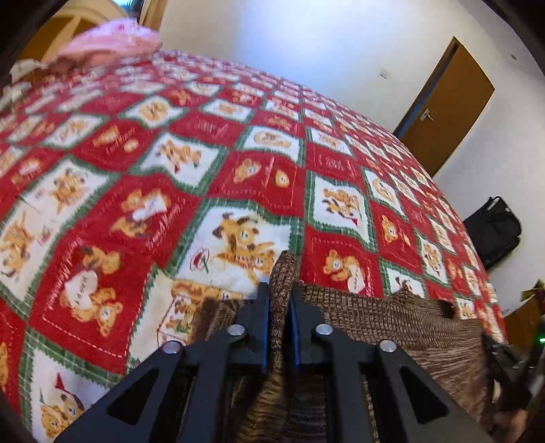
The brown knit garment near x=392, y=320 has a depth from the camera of 13.2 centimeters.
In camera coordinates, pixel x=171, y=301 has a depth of 10.1 centimeters.
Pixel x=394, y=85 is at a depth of 131.1 centimeters.
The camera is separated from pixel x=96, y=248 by 9.8 centimeters.
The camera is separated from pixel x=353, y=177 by 27.5 centimeters.
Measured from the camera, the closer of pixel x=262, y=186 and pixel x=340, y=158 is pixel x=262, y=186.
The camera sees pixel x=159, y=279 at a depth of 10.6 centimeters.
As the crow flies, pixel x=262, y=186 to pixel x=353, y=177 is 15.4 centimeters.
